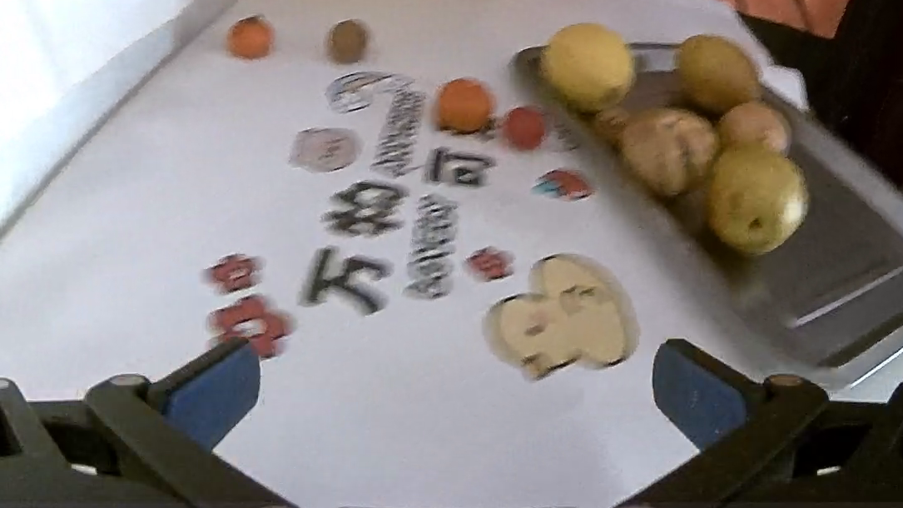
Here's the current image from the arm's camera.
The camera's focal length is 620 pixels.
If you stood in front of the camera looking at it, would the small orange fruit at column 250, row 37 be on your left?
(A) no (B) yes
Answer:
A
Would you be wrong to say the round yellow lemon-like fruit at column 587, row 67 is in neither the centre nor the right of the picture?
(A) no (B) yes
Answer:
B
In a y-up frame laid over the photo, is the y component of the offset vector from the small orange fruit at column 250, row 37 toward the yellow-green pear-like fruit at column 756, row 200 positive or negative?
(A) negative (B) positive
Answer:
A
Which side, right or left, should the arm veer to deliberately nudge the brownish-yellow oval fruit at column 718, row 72?
(A) right (B) left
Answer:
A
In top-left-origin pixel coordinates, would checking whether the y of the yellow-green pear-like fruit at column 756, row 200 is below the y of the small brown round fruit at column 348, row 42 numerically return true?
(A) yes (B) no
Answer:
B
A tight bounding box around the round yellow lemon-like fruit at column 587, row 67 must grow to also include the small orange fruit at column 250, row 37. Which side edge has to be pushed outward, the right or left one?
(A) right (B) left
Answer:
B
